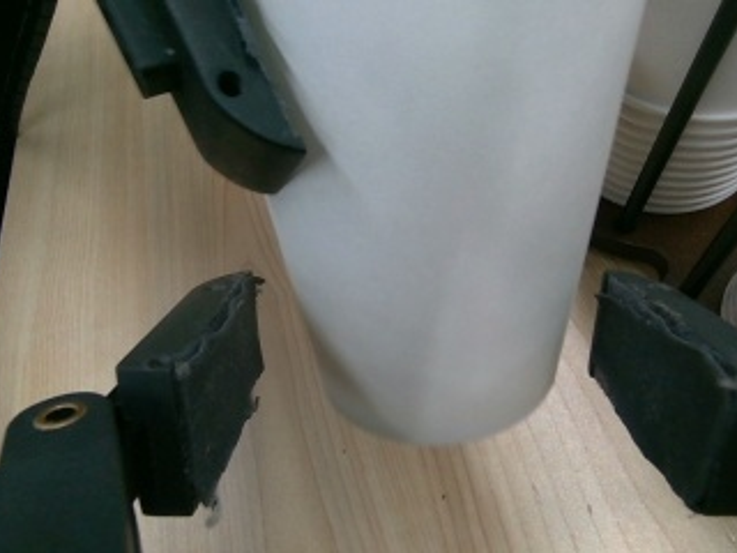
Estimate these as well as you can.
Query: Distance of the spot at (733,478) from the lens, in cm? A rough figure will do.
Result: The spot at (733,478) appears at a camera distance of 7 cm.
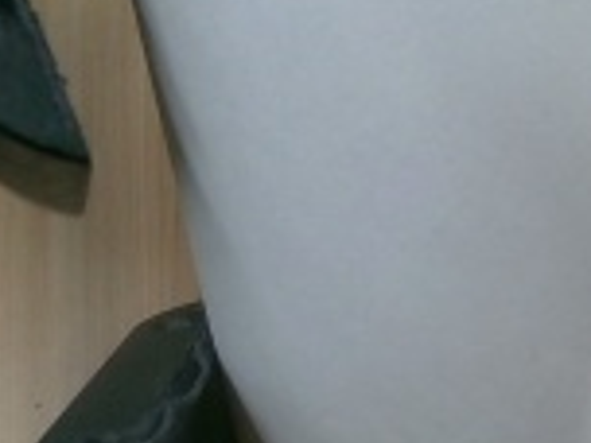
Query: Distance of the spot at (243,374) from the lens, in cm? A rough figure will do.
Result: The spot at (243,374) appears at a camera distance of 8 cm.
